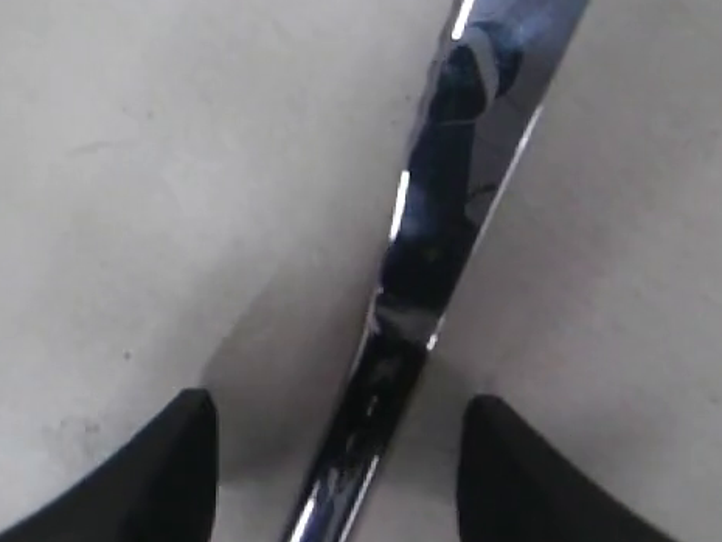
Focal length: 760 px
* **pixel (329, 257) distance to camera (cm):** 12
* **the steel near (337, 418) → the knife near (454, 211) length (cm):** 4
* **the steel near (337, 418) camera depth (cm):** 12
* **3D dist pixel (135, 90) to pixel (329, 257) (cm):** 4
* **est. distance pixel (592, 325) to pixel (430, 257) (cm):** 3
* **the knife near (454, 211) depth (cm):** 11
